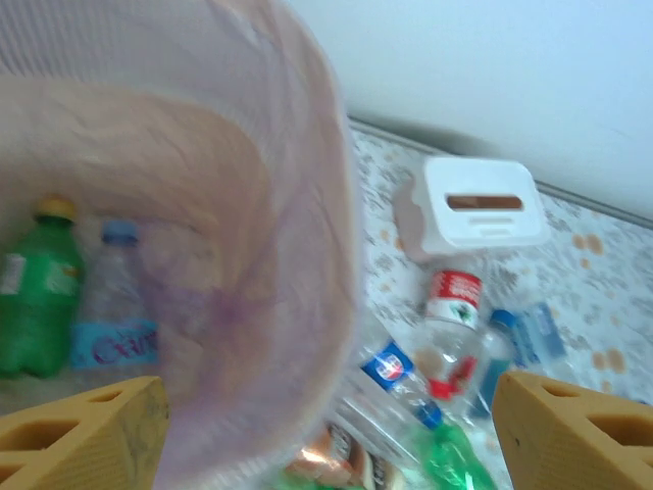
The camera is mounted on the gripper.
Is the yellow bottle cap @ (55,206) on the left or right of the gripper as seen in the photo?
left

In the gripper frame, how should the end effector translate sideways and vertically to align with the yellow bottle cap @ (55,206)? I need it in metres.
left: 0.25 metres; down: 0.05 metres

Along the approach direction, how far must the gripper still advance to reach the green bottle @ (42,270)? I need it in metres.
0.23 metres

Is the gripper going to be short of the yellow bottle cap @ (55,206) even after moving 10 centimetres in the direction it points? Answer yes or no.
yes

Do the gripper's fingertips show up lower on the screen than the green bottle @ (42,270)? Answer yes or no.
yes

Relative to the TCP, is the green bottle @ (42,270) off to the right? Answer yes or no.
no

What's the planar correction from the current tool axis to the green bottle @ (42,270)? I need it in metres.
left: 0.24 metres; down: 0.09 metres

